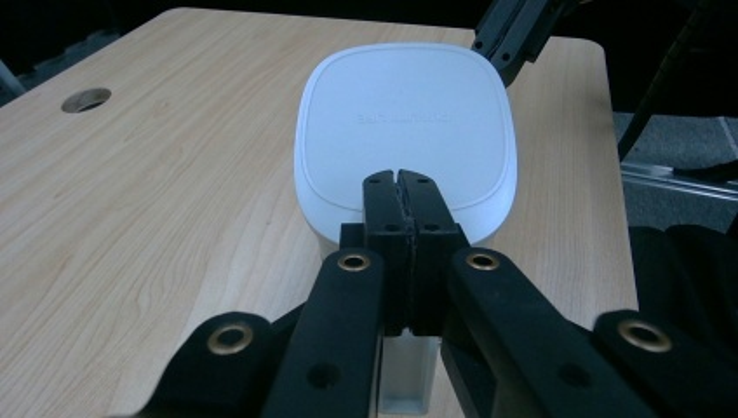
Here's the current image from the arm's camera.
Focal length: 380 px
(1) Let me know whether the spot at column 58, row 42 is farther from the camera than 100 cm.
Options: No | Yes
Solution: Yes
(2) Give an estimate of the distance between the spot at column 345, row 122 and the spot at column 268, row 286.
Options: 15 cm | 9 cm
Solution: 15 cm
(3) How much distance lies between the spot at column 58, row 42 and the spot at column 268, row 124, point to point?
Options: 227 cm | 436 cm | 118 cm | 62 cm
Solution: 227 cm
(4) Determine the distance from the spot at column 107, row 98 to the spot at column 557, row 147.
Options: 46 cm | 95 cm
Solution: 46 cm
